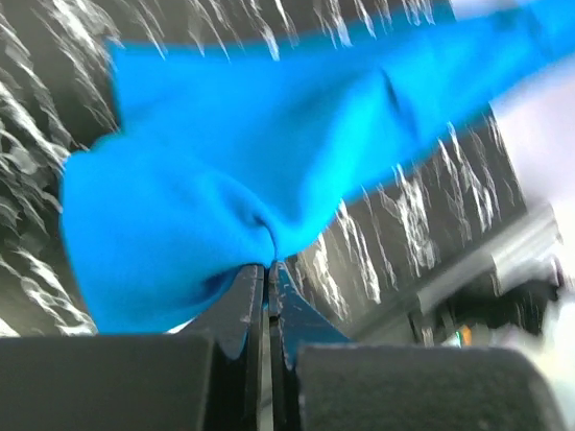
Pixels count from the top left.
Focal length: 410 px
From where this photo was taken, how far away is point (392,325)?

54.9 cm.

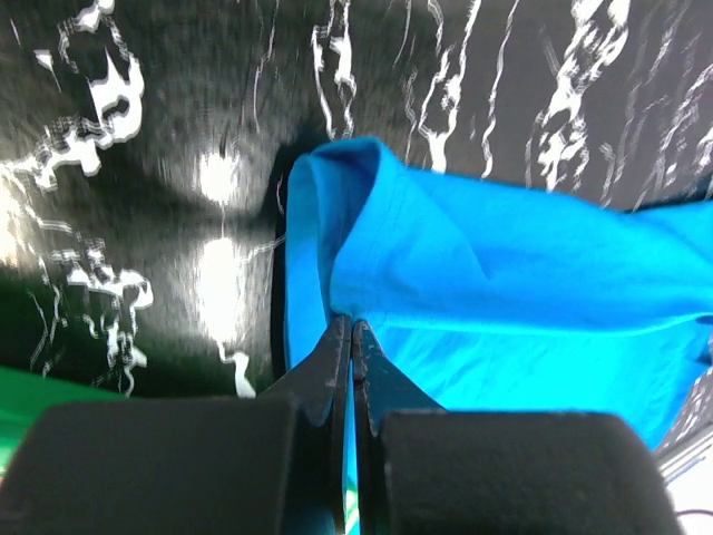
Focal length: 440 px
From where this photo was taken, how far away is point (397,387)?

8.6 cm.

